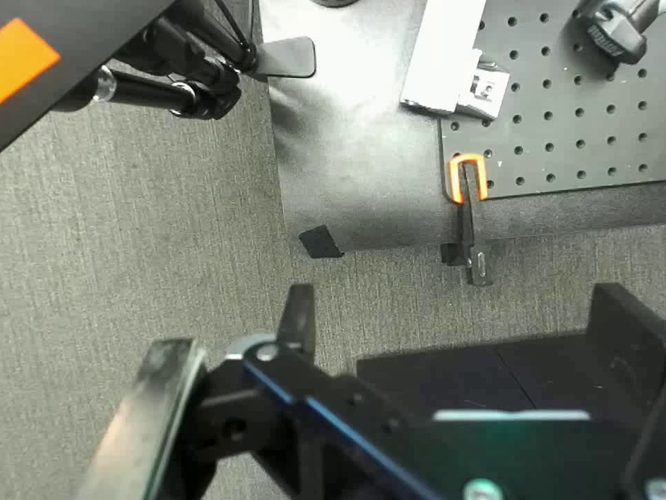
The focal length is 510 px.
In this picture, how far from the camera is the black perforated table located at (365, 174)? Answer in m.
The depth is 0.460m.
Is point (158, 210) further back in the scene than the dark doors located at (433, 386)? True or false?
true
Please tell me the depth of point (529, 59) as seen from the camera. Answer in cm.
It's roughly 42.2cm from the lens.
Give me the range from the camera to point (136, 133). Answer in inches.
I'd estimate 49.7in.
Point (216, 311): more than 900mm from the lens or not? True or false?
true
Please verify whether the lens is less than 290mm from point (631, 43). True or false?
false
